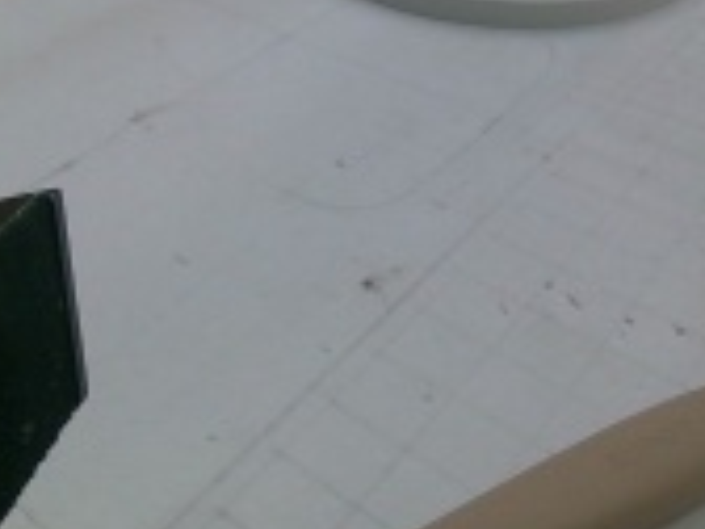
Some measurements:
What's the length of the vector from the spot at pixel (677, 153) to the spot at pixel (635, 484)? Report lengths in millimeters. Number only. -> 150
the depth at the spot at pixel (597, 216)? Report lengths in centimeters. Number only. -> 28.8
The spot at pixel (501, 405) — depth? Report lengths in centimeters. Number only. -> 23.5
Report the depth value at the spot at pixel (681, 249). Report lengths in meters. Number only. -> 0.276
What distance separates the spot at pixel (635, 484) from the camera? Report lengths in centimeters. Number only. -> 20.2
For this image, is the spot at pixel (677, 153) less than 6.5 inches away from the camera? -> nope
